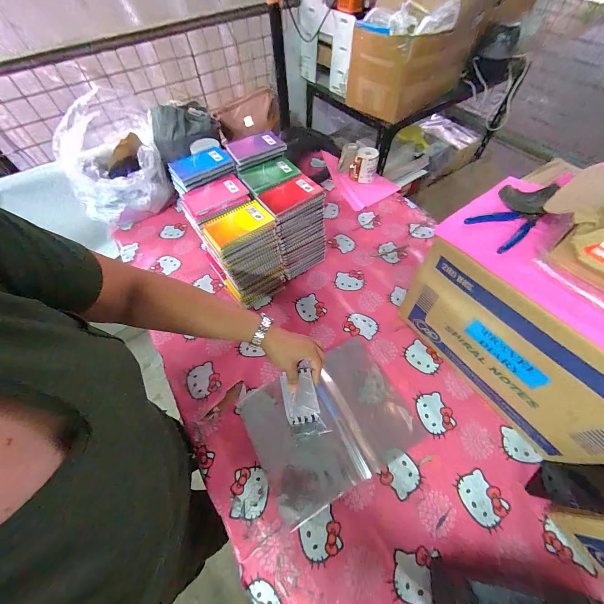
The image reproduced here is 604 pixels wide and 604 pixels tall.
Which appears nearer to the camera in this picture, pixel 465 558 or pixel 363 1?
pixel 465 558

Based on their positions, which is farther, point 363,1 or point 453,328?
point 363,1

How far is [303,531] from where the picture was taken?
47.3cm

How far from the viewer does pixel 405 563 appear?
17.63 inches

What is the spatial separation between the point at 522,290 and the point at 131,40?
1.21 metres

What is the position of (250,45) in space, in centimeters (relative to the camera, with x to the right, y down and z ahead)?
(-17.8, -89.3, 93.2)

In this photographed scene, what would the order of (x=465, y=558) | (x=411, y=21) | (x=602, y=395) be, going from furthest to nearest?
(x=411, y=21) → (x=465, y=558) → (x=602, y=395)

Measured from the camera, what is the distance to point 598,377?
353 millimetres

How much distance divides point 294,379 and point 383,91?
3.090 feet

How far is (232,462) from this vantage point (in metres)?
0.53

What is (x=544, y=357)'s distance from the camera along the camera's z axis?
40.4cm

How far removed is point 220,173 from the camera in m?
0.64

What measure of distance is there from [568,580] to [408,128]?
1.50m

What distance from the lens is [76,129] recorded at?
2.533 feet

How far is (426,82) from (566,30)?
2.403ft

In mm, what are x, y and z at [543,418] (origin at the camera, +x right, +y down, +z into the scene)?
(425, 204, 472)

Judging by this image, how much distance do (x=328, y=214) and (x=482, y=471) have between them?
0.79 meters

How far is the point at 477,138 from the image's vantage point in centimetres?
136.3

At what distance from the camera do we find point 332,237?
0.86 metres

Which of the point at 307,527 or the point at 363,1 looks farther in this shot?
the point at 363,1

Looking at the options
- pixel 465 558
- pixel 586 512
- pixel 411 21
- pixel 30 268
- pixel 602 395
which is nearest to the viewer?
pixel 30 268

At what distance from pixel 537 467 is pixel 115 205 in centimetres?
125.8

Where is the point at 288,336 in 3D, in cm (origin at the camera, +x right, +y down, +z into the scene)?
(-2.4, 5.9, 45.7)
